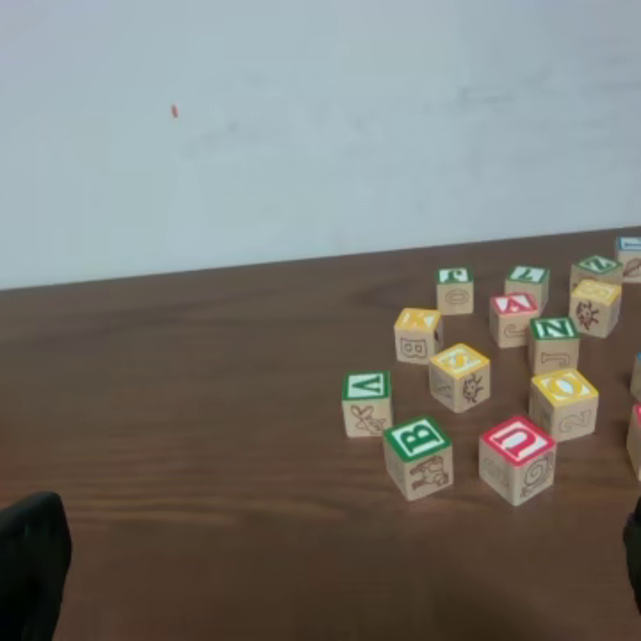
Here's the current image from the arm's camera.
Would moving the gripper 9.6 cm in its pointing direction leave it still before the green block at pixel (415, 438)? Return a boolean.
True
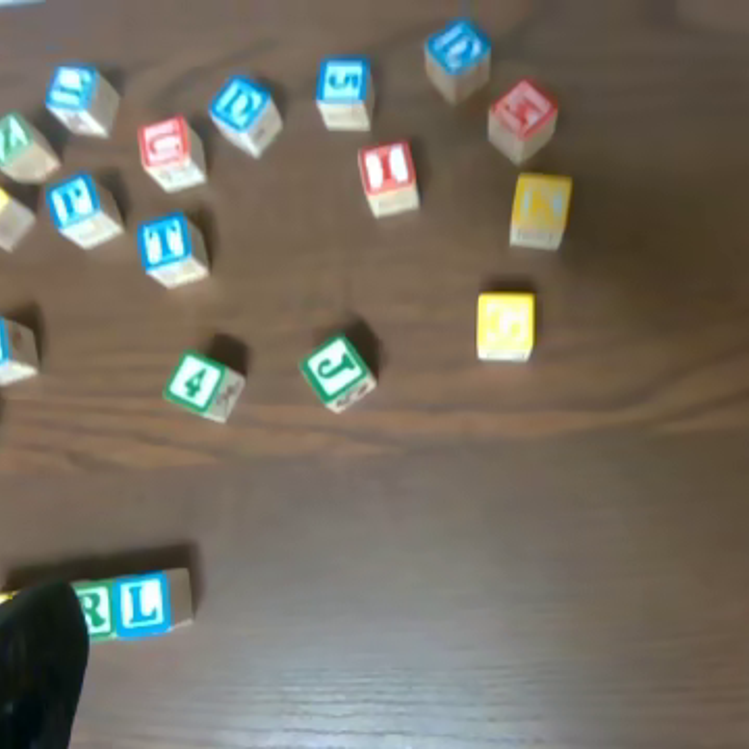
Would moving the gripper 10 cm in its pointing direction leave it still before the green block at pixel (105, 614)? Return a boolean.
True
